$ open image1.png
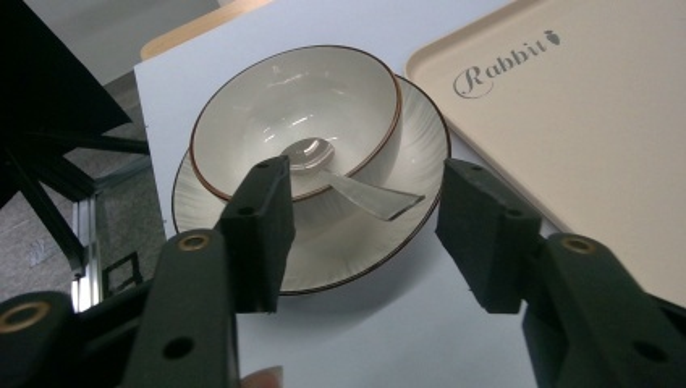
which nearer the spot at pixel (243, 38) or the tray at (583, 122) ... the tray at (583, 122)
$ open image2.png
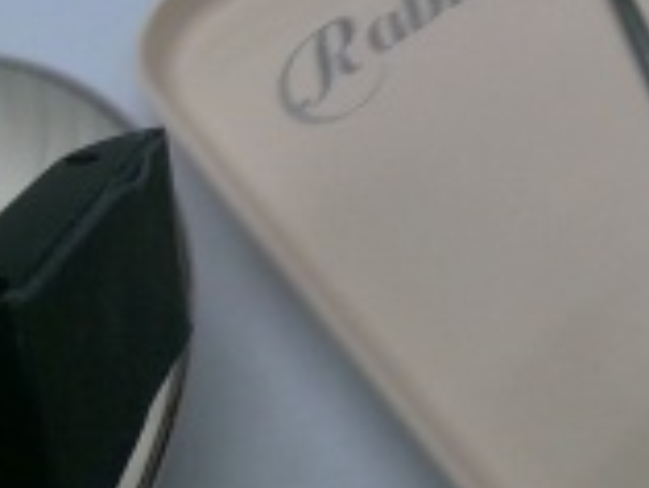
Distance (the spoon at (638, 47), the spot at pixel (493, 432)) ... 10.9 centimetres
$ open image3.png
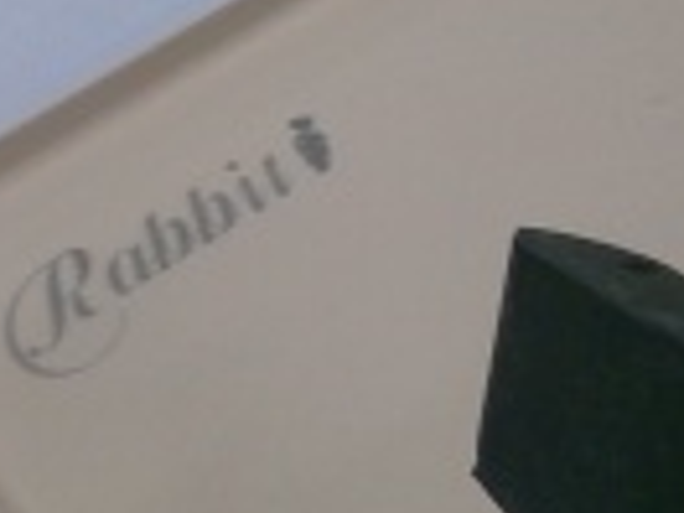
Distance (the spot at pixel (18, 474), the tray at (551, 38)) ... 18.6 centimetres
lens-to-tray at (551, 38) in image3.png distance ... 33.0 centimetres
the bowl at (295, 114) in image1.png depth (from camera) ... 22.8 centimetres
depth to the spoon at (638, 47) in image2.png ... 22.5 centimetres
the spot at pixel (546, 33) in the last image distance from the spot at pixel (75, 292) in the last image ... 14.8 centimetres
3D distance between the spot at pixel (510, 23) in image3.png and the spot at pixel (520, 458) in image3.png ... 23.7 centimetres
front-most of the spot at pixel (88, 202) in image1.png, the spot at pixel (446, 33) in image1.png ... the spot at pixel (446, 33) in image1.png
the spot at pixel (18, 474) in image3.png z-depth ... 23.9 centimetres
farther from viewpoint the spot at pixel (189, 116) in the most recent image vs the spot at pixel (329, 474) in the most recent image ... the spot at pixel (189, 116) in the most recent image
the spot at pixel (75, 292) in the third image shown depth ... 27.0 centimetres
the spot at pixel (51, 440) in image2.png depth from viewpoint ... 8.0 centimetres
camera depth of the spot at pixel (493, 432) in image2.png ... 18.4 centimetres
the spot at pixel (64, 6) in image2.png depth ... 29.2 centimetres
